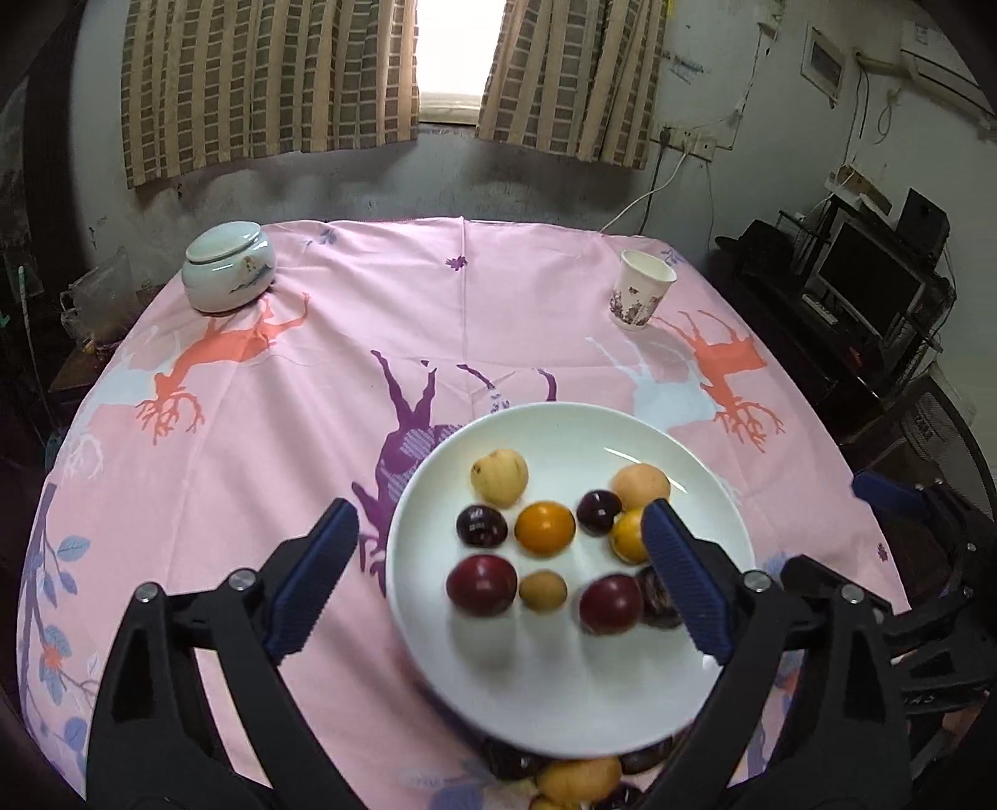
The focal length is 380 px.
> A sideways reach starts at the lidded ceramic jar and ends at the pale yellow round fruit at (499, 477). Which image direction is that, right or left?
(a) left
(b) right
b
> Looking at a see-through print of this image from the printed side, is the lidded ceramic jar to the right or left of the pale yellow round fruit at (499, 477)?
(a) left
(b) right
a
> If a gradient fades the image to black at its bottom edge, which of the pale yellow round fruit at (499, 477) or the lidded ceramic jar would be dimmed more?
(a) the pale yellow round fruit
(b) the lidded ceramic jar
a
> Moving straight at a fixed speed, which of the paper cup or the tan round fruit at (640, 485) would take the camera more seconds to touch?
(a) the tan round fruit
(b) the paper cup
b
